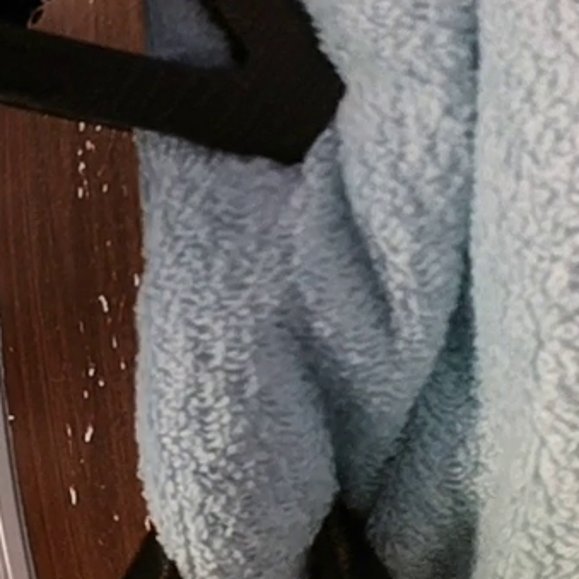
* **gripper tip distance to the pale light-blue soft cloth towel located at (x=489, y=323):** 5.4 cm
